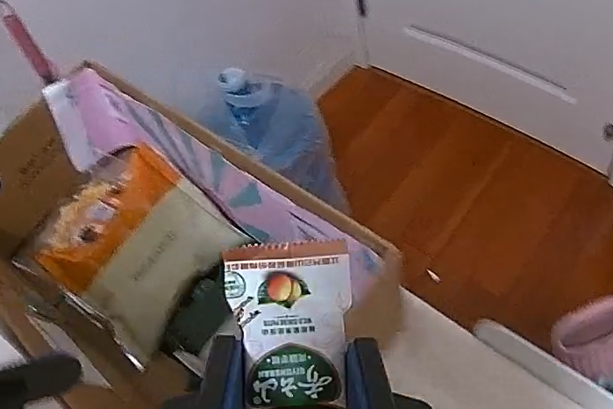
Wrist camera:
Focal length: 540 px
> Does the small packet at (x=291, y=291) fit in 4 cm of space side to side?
yes
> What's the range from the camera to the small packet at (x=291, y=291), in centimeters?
That's 11.5 cm.
